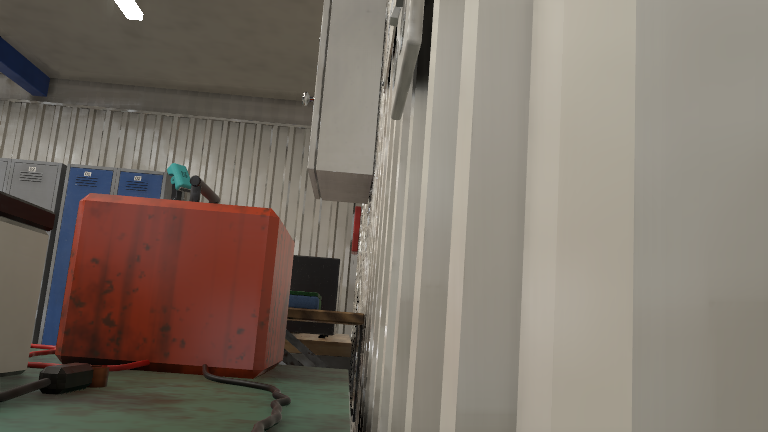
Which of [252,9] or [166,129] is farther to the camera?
[166,129]

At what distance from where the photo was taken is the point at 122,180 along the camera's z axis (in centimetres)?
395.0

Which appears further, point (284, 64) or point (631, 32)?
point (284, 64)

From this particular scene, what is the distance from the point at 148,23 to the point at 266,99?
3.801ft

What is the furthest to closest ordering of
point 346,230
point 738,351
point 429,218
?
1. point 346,230
2. point 429,218
3. point 738,351

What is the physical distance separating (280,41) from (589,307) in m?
3.750

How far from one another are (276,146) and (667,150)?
4548mm

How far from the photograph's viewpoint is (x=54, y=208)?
3.899m

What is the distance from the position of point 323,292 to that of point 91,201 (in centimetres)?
138.4

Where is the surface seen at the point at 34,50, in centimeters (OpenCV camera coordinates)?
(-218.1, -103.3, 406.1)

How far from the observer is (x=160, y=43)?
3.808 metres

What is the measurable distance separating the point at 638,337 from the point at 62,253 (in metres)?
4.254

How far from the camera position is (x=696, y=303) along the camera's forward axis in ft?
0.234

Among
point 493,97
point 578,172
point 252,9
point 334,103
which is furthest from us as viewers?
point 252,9

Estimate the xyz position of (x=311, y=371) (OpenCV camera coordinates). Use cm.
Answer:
(-11.5, 24.7, 103.3)

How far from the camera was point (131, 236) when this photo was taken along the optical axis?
832 millimetres

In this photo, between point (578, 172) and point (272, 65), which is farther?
point (272, 65)

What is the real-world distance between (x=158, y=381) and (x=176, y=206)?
0.781 feet

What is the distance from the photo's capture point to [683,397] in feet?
0.231

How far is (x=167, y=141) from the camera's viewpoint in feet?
14.769

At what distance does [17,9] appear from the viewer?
138.18 inches

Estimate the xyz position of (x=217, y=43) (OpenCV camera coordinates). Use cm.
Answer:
(-95.8, -99.3, 374.6)

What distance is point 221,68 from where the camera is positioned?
4.117m
